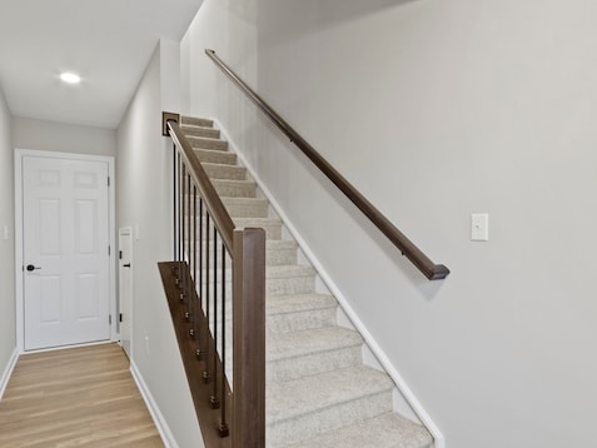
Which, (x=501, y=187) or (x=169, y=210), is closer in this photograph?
(x=501, y=187)

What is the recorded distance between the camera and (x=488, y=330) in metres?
1.58

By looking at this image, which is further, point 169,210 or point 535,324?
point 169,210

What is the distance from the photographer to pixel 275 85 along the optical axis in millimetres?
3071

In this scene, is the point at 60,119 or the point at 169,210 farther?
the point at 60,119

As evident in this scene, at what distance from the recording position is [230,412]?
4.82ft

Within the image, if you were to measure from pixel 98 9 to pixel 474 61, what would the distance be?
1.92 metres

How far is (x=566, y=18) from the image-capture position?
4.42 feet

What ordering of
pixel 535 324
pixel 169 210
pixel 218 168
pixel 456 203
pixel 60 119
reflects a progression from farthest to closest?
pixel 60 119
pixel 218 168
pixel 169 210
pixel 456 203
pixel 535 324

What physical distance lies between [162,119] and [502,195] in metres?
1.92

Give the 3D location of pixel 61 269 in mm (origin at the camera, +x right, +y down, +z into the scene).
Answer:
(-2524, 488, 4025)

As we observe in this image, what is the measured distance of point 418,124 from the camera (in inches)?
73.5

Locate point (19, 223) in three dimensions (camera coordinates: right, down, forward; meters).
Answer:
(-2.79, 0.00, 3.77)

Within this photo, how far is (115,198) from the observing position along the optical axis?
4274 mm

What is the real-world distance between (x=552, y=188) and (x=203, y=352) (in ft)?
5.13

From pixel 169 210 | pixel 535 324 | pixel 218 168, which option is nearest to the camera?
pixel 535 324

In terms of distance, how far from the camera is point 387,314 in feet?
6.63

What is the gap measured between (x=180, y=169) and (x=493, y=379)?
1774mm

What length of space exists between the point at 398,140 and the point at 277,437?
1.50m

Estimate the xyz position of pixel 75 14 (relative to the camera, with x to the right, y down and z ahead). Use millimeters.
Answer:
(-1220, -1146, 2076)

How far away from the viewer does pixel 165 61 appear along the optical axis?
2390 mm

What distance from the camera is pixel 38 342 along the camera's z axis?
12.8 ft

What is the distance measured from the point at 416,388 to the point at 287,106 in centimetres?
210
